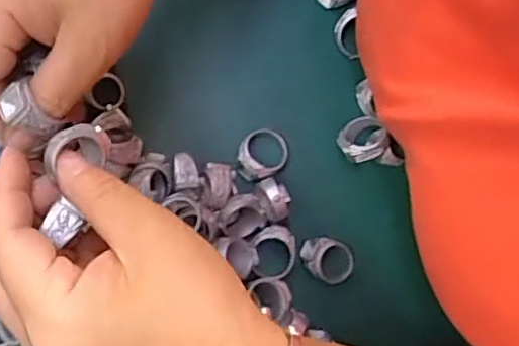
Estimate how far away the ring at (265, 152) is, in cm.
35.6
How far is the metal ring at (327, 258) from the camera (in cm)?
34.4
